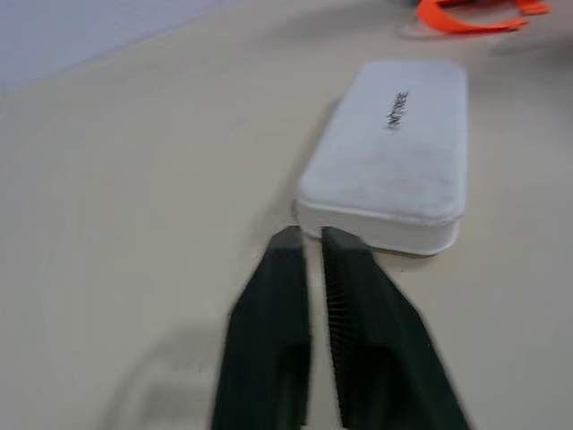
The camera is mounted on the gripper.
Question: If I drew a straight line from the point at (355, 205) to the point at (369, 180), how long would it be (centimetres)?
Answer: 1.5 cm

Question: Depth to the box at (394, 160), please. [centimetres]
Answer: 15.9 cm

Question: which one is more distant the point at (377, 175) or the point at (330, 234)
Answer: the point at (377, 175)

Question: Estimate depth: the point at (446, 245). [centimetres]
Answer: 15.1 cm

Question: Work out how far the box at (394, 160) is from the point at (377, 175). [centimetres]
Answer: 1.2 cm

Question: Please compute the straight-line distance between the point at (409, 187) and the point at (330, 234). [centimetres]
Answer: 7.3 cm

